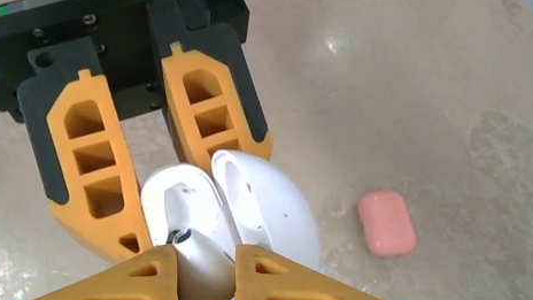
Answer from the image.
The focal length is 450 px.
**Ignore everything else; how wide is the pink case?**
About 0.043 meters

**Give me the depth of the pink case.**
About 0.422 meters

